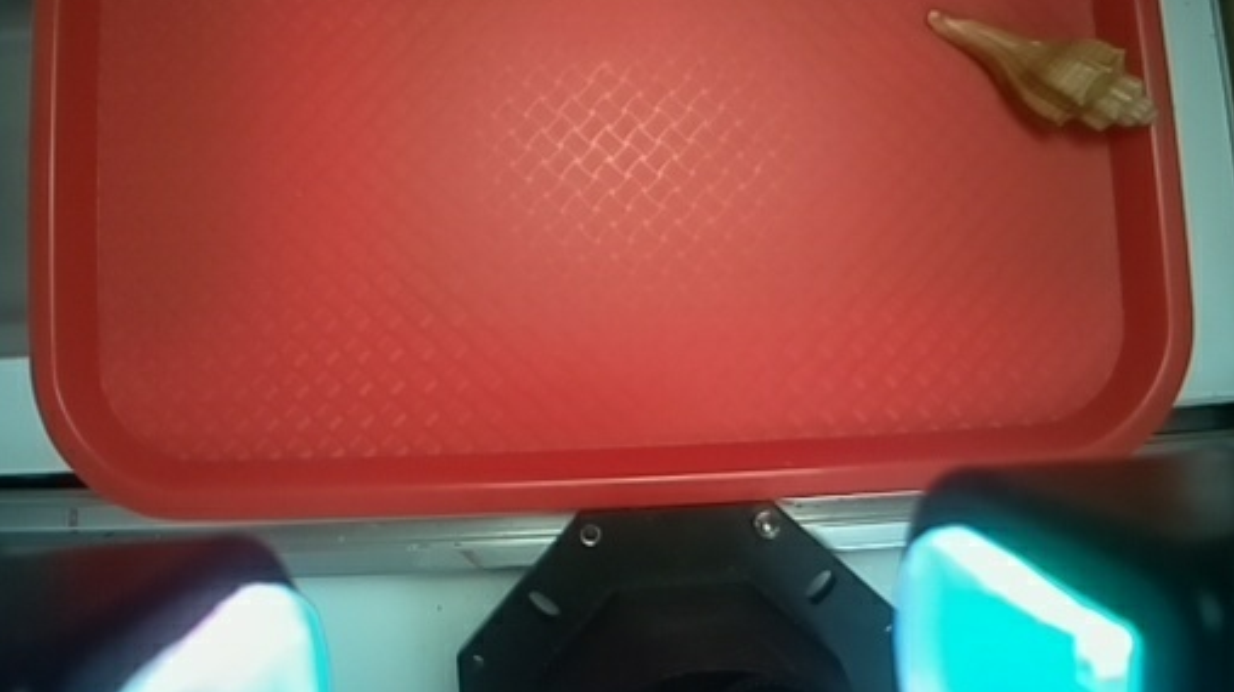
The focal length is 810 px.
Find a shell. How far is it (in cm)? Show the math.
Pixel: (1053, 74)
Edges: (1032, 115), (1045, 41)
Span in the image = √((1045 − 1032)² + (115 − 41)²) = 75 px
Actual span ≈ 2.9 cm
Depth = focal length × actual span / span in the image = 810 × 2.9 / 75 = 31.3 cm
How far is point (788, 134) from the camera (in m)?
0.311
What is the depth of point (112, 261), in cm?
29.7
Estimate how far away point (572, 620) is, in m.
0.283
